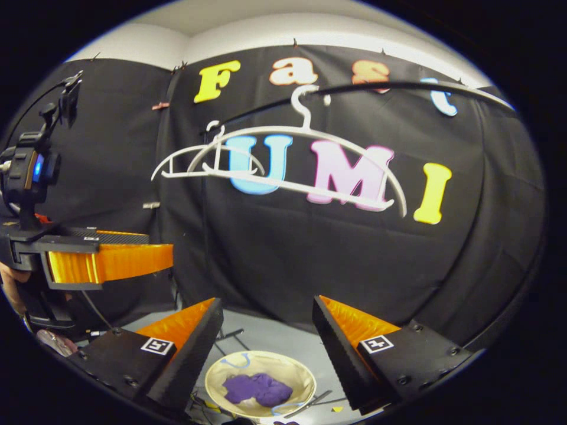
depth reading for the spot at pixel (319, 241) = 814mm
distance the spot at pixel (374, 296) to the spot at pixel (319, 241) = 458mm
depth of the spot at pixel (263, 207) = 850mm
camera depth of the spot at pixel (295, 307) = 915mm
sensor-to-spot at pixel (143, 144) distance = 795mm
